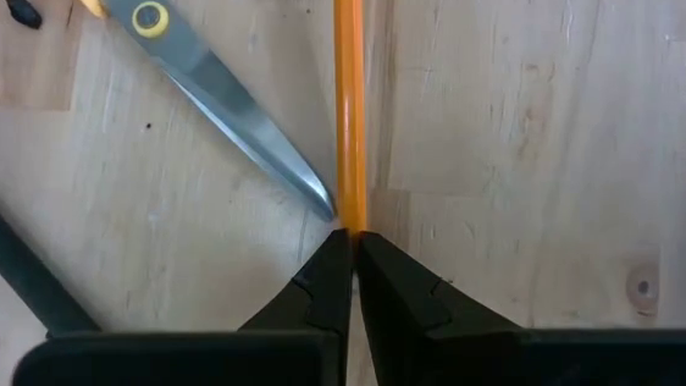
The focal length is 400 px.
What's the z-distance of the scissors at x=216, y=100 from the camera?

I'd estimate 11.4 centimeters.

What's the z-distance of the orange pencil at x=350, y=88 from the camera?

I'd estimate 10.5 centimeters.

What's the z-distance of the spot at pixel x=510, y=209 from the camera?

I'd estimate 11.1 centimeters.

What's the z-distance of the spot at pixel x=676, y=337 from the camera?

I'd estimate 3.7 centimeters.

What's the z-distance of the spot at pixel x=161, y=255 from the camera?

I'd estimate 11.6 centimeters.

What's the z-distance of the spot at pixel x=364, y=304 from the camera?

I'd estimate 9.7 centimeters.

